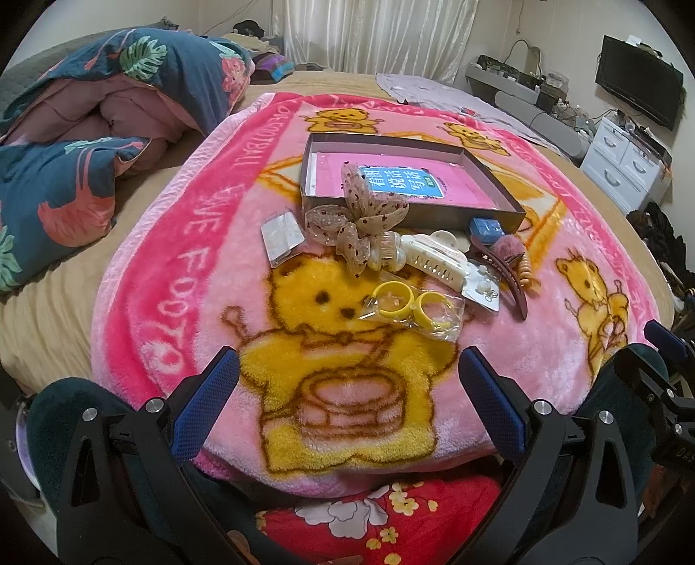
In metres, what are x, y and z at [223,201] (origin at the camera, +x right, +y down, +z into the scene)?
(-0.172, -0.105, 0.334)

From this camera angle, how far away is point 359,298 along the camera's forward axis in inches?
9.28

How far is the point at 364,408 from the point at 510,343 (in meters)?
0.152

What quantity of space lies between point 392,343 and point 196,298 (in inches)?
7.26

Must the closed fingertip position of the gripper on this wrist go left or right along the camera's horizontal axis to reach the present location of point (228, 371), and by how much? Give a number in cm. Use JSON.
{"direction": "left", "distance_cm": 4.7}

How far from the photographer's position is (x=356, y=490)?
214 mm

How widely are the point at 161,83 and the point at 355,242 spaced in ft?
1.568

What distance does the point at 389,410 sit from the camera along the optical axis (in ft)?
0.623

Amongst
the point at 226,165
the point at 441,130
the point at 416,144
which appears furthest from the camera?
the point at 441,130

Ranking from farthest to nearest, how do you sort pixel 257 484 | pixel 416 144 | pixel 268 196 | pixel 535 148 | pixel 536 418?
pixel 535 148, pixel 416 144, pixel 268 196, pixel 257 484, pixel 536 418

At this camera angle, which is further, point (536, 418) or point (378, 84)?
point (378, 84)

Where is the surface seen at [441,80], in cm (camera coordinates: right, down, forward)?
(106.0, -218.1, 224.8)

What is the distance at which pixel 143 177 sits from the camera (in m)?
0.411

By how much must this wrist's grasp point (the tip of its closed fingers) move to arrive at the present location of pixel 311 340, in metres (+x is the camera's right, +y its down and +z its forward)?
(-0.028, 0.015, 0.076)

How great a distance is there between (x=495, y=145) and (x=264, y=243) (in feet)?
2.355

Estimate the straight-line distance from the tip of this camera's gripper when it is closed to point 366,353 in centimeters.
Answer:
8.1

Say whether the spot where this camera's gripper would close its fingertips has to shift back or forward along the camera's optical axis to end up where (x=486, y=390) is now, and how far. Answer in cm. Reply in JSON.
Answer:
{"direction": "back", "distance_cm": 5.1}

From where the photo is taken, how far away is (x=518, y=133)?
800 mm

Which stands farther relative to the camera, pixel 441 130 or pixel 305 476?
pixel 441 130

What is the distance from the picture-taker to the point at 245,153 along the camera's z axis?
0.439 metres

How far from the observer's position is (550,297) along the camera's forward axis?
257 millimetres

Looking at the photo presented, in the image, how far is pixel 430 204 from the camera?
28.6 cm

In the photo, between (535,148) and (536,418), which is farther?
(535,148)

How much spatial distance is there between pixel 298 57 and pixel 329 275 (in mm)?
2850

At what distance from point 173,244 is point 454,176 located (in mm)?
454

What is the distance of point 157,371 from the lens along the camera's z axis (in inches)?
6.84

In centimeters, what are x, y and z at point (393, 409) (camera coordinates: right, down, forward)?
(3.7, 10.4, 19.0)
